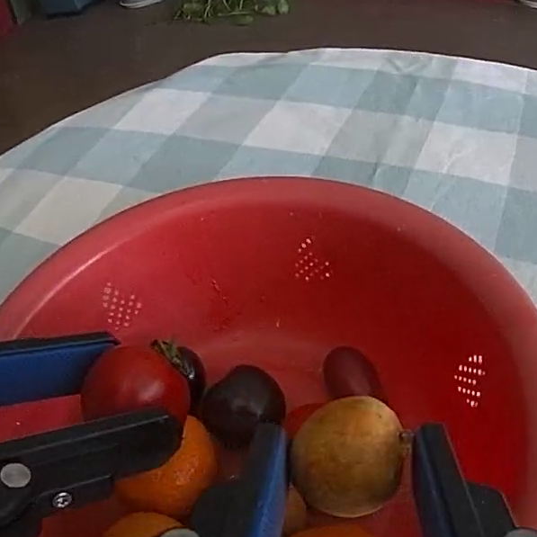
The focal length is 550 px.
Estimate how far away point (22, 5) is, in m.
2.079
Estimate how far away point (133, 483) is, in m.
0.162
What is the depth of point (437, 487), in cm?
9.6
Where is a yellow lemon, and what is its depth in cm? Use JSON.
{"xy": [345, 464], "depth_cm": 11.4}
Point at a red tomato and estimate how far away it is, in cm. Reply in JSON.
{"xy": [130, 386], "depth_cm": 14.1}
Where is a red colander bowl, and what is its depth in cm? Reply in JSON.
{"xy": [211, 252], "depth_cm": 21.5}
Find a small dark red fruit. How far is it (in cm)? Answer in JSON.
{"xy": [350, 369], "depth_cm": 20.0}
